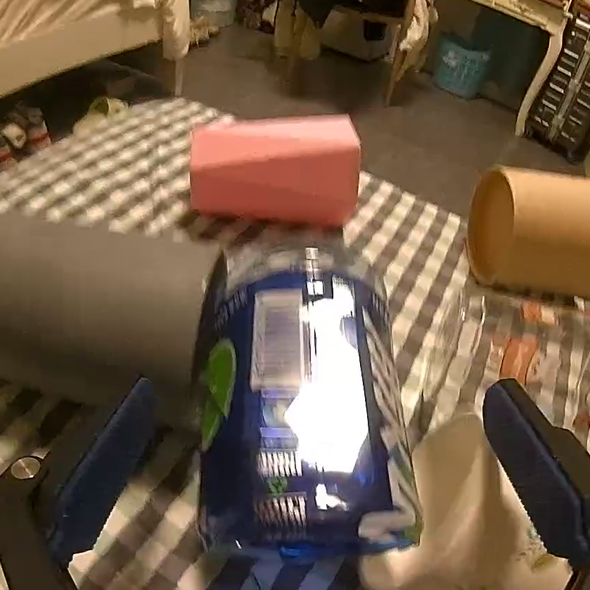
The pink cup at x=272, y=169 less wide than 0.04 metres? no
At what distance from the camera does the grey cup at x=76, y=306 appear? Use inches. 4.9
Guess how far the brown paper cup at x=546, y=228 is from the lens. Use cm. 22.4
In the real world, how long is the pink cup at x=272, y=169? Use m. 0.096
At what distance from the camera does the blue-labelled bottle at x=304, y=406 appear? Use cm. 11.4
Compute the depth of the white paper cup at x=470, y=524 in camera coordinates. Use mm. 96
